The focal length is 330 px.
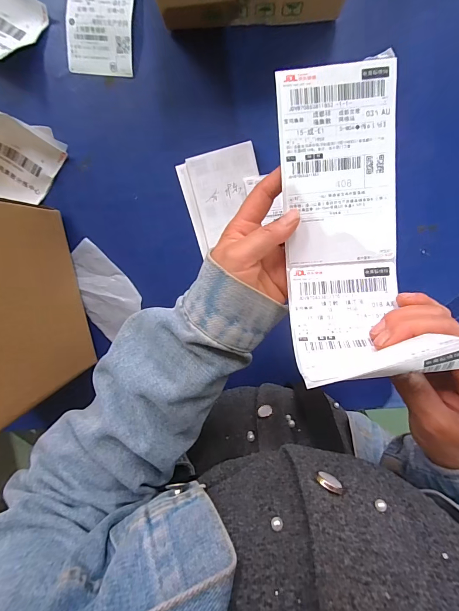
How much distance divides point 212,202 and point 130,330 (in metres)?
0.20

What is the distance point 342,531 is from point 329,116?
0.24m

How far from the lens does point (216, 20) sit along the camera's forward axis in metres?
0.33

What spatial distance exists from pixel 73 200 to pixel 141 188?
8.8 cm

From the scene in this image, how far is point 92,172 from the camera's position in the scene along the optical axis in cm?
39.4

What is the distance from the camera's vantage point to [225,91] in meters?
0.36

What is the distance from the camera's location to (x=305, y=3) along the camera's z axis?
0.31m

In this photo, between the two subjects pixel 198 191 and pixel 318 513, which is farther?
pixel 198 191

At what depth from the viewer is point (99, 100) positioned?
37.7cm

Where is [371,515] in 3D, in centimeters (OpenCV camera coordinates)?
(7.6, 11.2, 17.8)

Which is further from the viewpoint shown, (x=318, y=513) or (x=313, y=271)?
(x=313, y=271)

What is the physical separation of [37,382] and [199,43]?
0.41 metres

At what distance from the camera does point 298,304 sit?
9.37 inches

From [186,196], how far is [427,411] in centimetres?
32.3

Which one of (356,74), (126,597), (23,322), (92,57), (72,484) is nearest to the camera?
(126,597)

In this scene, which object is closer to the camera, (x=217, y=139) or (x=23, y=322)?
(x=23, y=322)

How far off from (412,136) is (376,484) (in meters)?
0.37

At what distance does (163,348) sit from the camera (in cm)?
23.9

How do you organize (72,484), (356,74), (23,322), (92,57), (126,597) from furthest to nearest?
(92,57), (23,322), (72,484), (356,74), (126,597)

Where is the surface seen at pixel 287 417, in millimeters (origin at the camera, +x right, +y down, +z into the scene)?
(63, 119, 353)

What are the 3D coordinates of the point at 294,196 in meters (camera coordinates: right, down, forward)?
(0.047, -0.078, 0.228)

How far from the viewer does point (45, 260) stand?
363 mm

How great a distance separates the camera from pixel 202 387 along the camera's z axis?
0.23 meters
